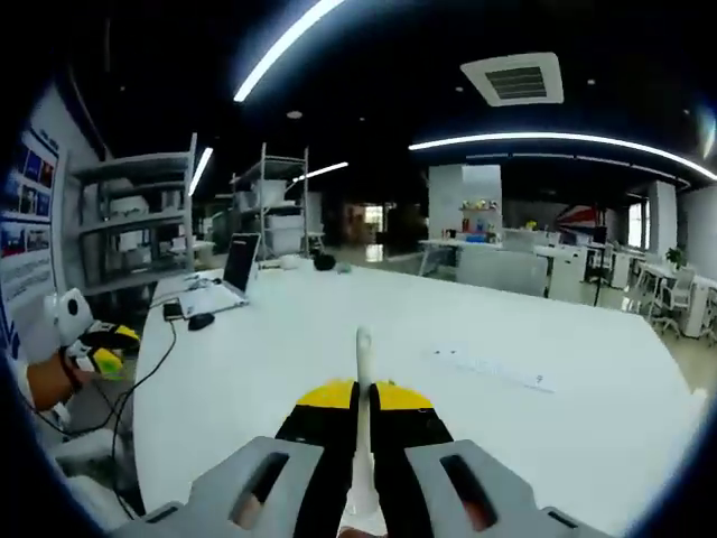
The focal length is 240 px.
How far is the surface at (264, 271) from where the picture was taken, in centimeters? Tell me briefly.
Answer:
The surface at (264, 271) sits 136.4 centimeters from the camera.
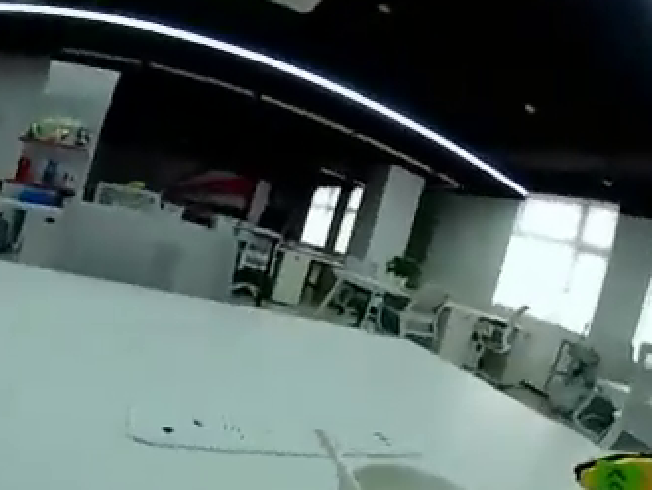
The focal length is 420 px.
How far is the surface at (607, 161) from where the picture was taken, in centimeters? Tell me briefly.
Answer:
The surface at (607, 161) sits 349.0 centimeters from the camera.
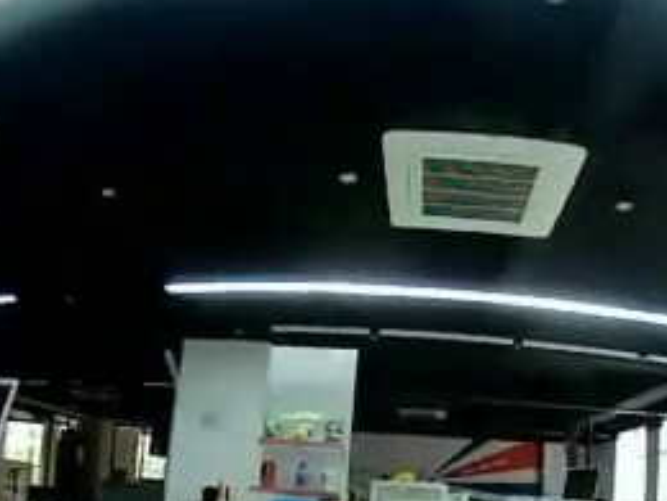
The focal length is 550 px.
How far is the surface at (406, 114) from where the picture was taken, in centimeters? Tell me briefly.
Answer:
The surface at (406, 114) sits 267.3 centimeters from the camera.
